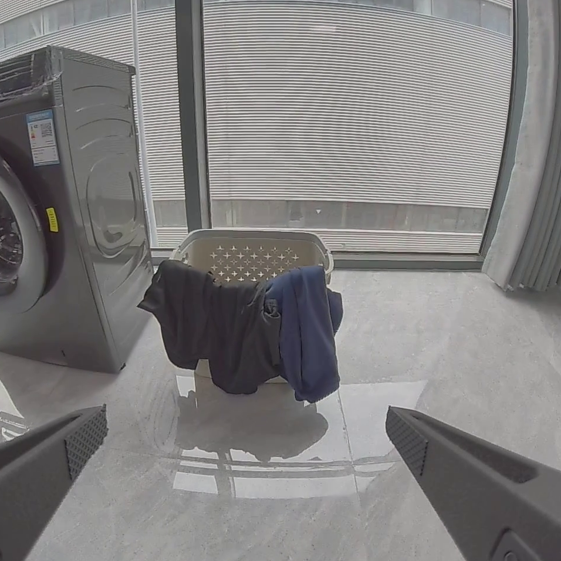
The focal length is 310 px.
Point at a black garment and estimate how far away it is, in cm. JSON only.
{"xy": [212, 321], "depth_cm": 64.9}
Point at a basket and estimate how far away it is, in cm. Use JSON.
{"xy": [239, 255], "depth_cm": 89.0}
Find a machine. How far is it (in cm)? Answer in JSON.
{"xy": [24, 155], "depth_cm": 54.2}
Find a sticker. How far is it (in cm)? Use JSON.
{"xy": [40, 124], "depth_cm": 51.1}
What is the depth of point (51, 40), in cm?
106.2
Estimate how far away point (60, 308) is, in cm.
71.4
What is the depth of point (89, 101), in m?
0.609
